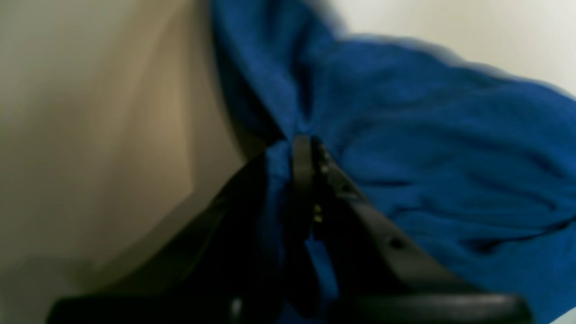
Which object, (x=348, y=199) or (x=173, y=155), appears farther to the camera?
(x=173, y=155)

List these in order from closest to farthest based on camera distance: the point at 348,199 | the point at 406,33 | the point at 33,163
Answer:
the point at 348,199 → the point at 33,163 → the point at 406,33

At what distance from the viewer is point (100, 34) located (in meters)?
0.136

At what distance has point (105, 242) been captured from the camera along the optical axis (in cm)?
12.7

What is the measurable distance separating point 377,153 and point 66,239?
0.173 meters

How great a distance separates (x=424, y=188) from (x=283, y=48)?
12.1 cm

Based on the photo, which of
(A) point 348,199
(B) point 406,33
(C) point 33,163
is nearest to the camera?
(A) point 348,199

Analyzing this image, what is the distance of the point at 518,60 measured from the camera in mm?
219

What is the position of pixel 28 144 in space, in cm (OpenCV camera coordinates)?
(-13.7, -1.0, 12.4)

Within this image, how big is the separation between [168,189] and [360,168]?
110mm

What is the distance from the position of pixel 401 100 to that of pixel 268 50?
8.9 centimetres

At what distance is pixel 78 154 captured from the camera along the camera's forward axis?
0.129 m

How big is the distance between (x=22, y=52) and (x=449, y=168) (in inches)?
9.99

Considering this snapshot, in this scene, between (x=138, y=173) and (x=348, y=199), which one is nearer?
(x=348, y=199)

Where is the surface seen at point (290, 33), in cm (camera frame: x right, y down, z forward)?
(-0.1, -7.8, 14.4)

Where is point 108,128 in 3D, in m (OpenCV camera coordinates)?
(-0.101, -0.020, 0.133)

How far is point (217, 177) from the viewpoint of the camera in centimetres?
14.3

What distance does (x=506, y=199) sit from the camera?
0.532 feet

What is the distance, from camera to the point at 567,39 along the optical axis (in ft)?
0.796

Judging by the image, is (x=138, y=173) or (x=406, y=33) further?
(x=406, y=33)

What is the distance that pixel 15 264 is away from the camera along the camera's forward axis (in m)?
0.117

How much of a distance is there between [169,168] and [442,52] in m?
0.219

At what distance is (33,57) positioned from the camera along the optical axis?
0.418 feet
